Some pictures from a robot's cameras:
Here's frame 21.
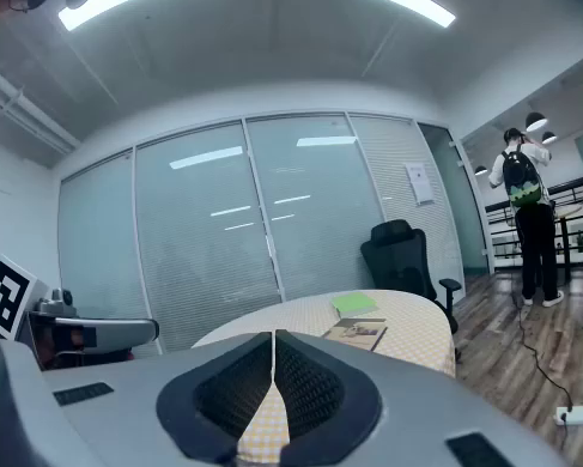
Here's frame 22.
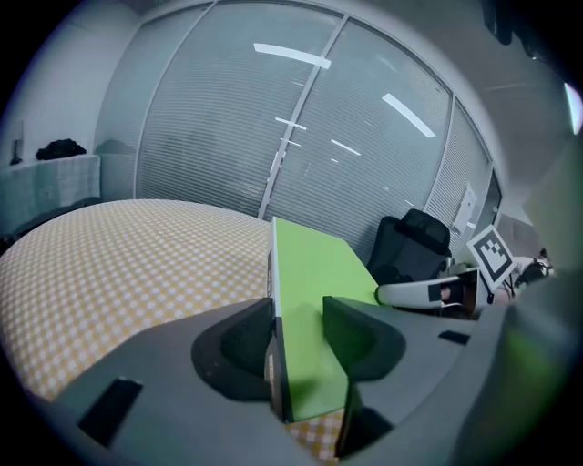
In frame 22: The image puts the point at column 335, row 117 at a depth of 0.6 meters.
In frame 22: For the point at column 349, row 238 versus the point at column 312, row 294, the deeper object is the point at column 349, row 238.
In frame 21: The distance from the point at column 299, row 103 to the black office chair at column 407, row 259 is 1.8 meters.
